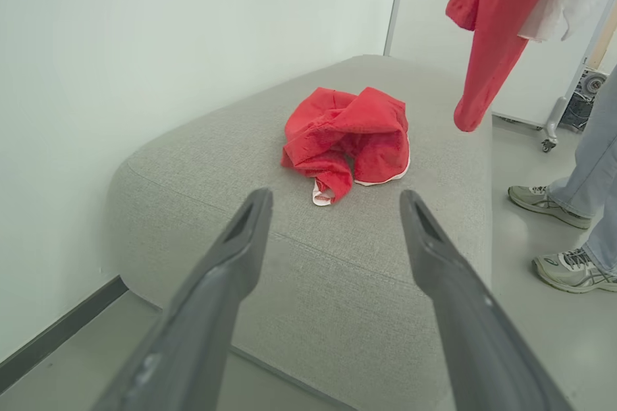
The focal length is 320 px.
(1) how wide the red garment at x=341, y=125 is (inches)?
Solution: 6.2
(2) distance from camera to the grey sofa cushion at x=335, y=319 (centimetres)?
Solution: 37.4
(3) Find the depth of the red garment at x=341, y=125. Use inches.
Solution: 15.0
